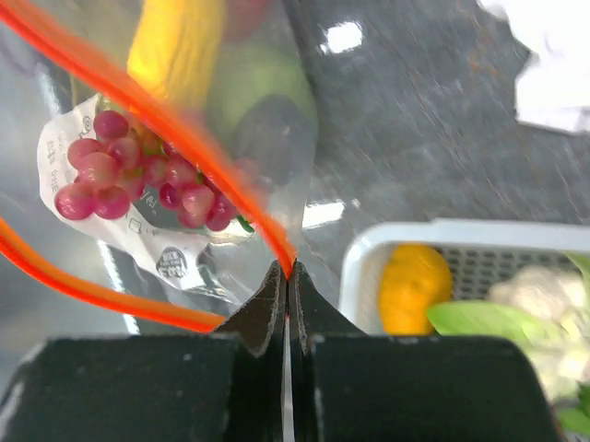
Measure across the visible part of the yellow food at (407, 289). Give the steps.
Actual size ≈ 6.2 cm
Opposite edges: (380, 284), (450, 298)
Apparent size = √((450 - 380)² + (298 - 284)²) = 71 px
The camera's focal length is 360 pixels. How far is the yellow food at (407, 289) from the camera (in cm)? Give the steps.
Distance = focal length · actual size / apparent size = 360 · 6.2 / 71 = 31.4 cm
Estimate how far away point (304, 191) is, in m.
0.358
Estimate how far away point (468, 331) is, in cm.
27.7
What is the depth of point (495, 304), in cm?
27.1
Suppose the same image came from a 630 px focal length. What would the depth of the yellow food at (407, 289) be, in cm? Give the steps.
Distance = focal length · actual size / apparent size = 630 · 6.2 / 71 = 55.0 cm
